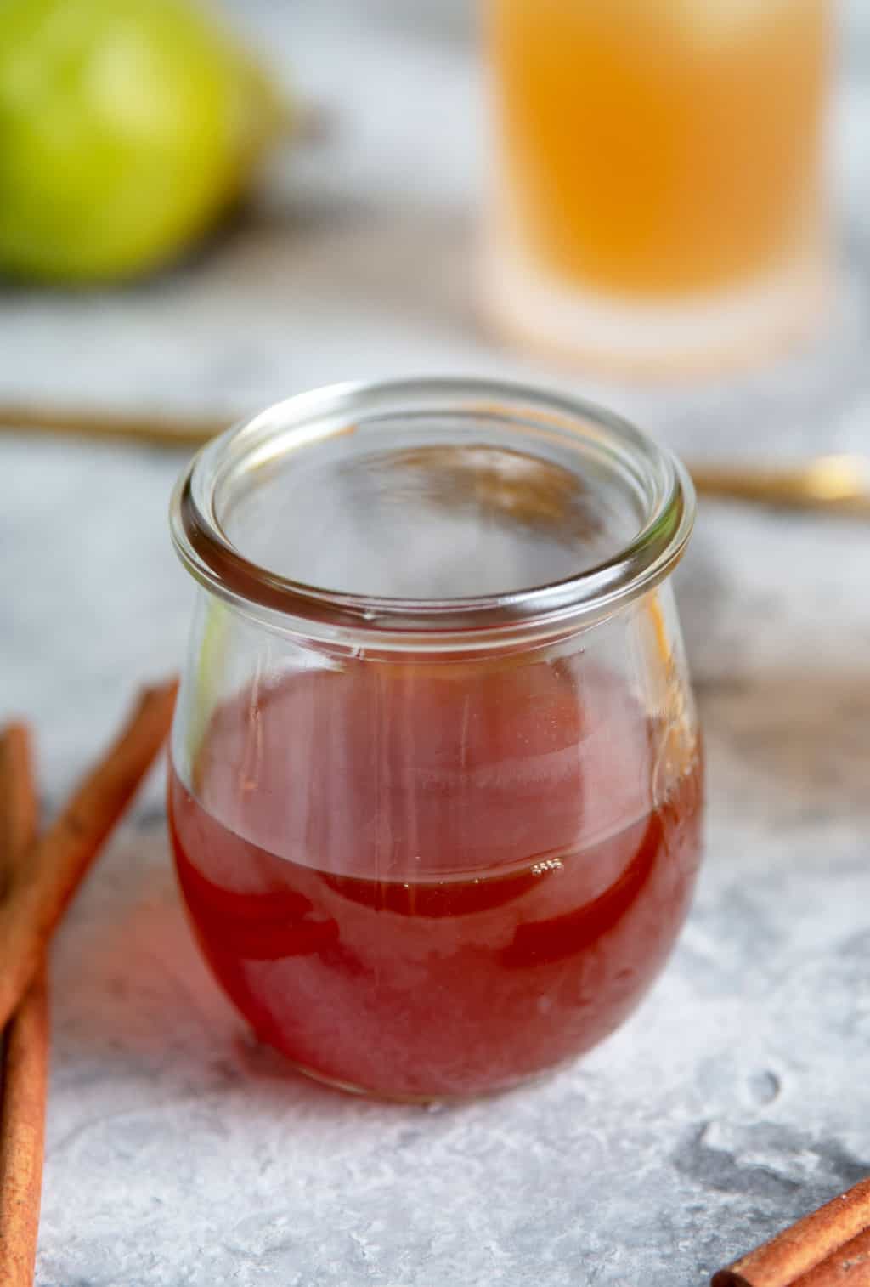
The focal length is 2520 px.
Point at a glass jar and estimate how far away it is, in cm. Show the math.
Pixel: (432, 730)
Endpoints: (432, 380), (437, 1096)
Span in pixels = sqrt((437 - 432)^2 + (1096 - 380)^2) = 716 px
Physical span: about 9.6 cm
Distance from the camera = focal length * physical span / span in pixels = 2520 * 9.6 / 716 = 33.8 cm
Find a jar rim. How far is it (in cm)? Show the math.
Pixel: (455, 611)
Endpoints: (170, 518), (692, 518)
Span in pixels = 692 - 170 = 522 px
Physical span: about 6.9 cm
Distance from the camera = focal length * physical span / span in pixels = 2520 * 6.9 / 522 = 33.3 cm
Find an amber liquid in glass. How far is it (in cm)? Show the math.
Pixel: (432, 868)
Endpoints: (177, 868), (695, 868)
Span in pixels = 695 - 177 = 518 px
Physical span: about 6.9 cm
Distance from the camera = focal length * physical span / span in pixels = 2520 * 6.9 / 518 = 33.6 cm
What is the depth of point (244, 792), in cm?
33.9
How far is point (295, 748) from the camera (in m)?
0.334
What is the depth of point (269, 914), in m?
0.339
